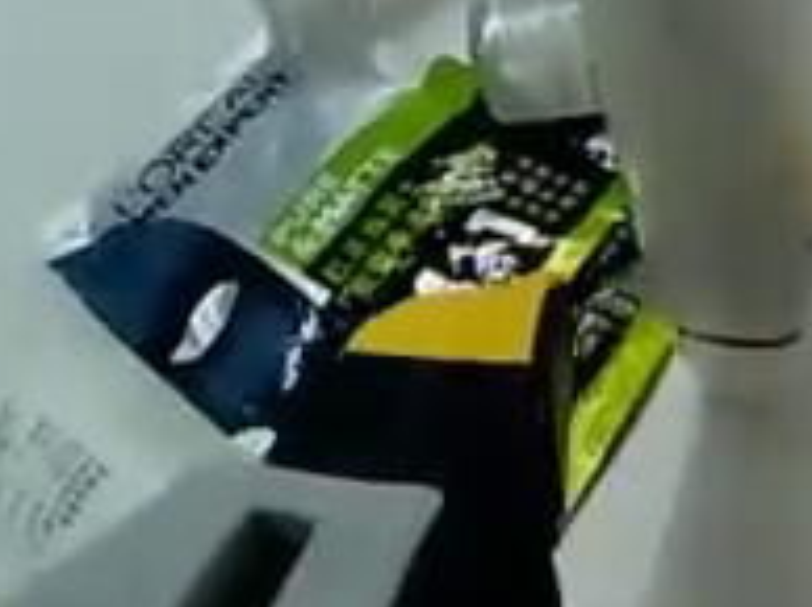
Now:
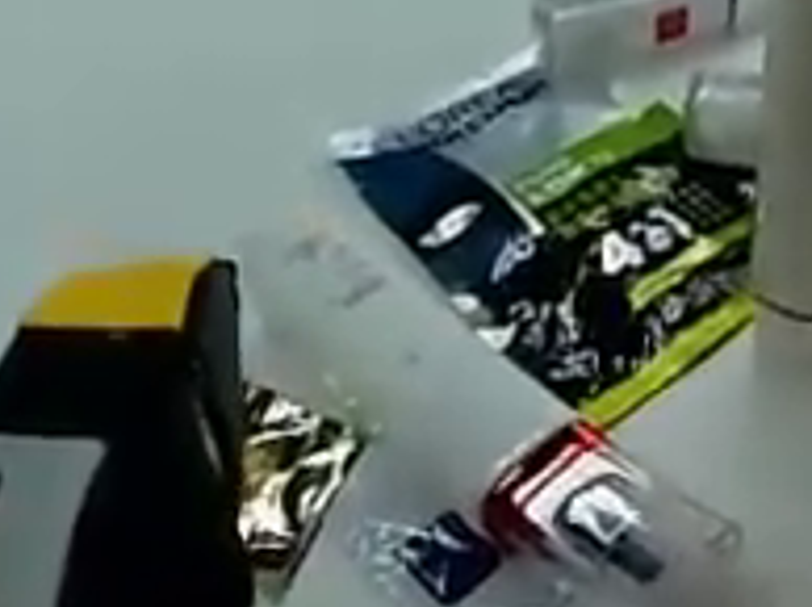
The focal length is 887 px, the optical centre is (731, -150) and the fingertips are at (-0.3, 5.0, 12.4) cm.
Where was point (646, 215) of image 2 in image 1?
[467, 230]
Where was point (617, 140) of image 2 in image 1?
[397, 128]
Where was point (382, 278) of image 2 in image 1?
[102, 461]
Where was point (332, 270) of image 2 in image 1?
[37, 461]
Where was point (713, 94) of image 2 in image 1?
[508, 23]
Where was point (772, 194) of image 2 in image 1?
[645, 139]
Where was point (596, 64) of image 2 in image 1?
[343, 28]
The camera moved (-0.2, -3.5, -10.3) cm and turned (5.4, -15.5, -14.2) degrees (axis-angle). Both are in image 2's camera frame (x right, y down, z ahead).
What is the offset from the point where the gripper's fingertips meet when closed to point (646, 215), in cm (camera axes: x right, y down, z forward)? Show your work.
Same point in image 1: (467, 230)
Lens distortion: too large to triangulate
Depth by eye: about 28.1 cm
Right of the camera: about -2.9 cm
Down from the camera: about 12.3 cm
From the fingertips = (right, down, depth) - fingertips = (-2.9, 12.3, 28.1) - (-0.3, 5.0, 12.4) = (-2.6, 7.3, 15.7) cm
Is that point where the fingertips would close? no
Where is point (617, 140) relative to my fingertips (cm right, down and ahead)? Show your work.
Same point in image 1: (397, 128)
Lens distortion: too large to triangulate
Depth by eye: about 31.5 cm
Right of the camera: about -4.2 cm
Down from the camera: about 10.7 cm
From the fingertips = (right, down, depth) - fingertips = (-4.2, 10.7, 31.5) - (-0.3, 5.0, 12.4) = (-3.9, 5.7, 19.1) cm
Is that point where the fingertips would close? no
